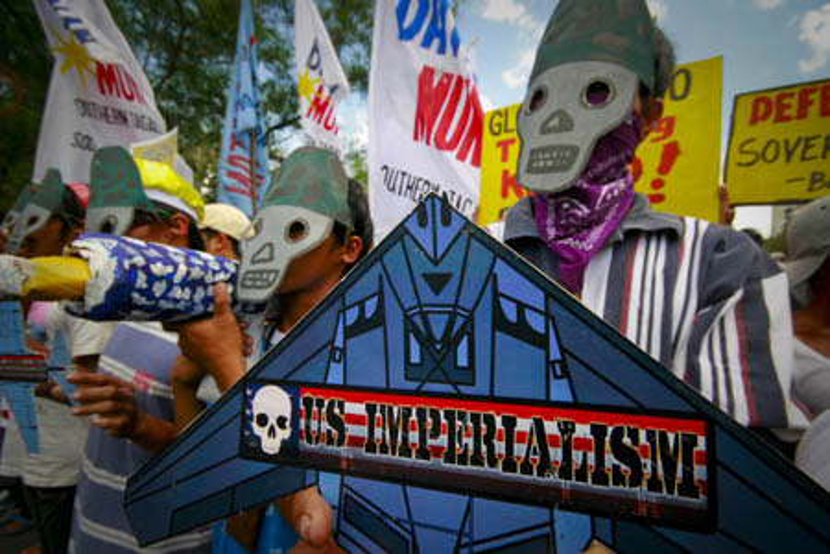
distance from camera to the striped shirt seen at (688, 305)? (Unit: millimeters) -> 748 millimeters
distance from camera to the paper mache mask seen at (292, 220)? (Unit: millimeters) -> 990 millimeters
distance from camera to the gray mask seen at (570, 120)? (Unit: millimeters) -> 860 millimeters
